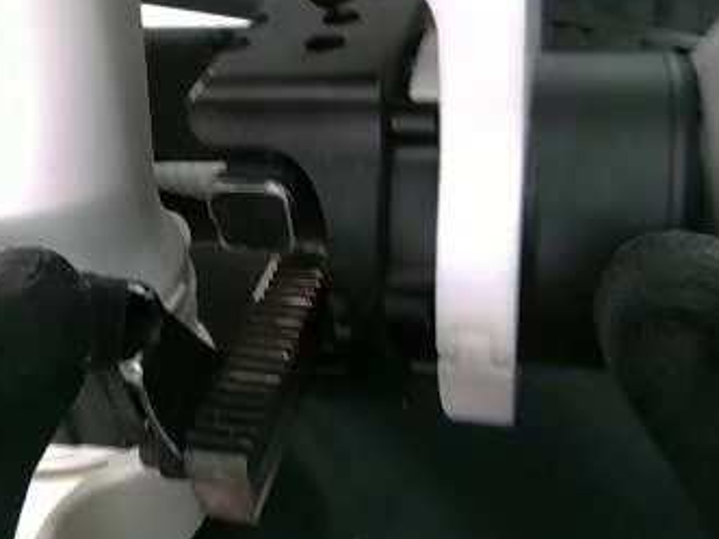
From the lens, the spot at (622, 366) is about 9.8 cm away.
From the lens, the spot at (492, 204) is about 10.5 cm away.
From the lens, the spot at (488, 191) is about 10.5 cm away.
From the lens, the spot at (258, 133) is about 11.8 cm away.
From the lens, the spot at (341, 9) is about 13.4 cm away.
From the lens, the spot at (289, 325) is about 11.7 cm away.
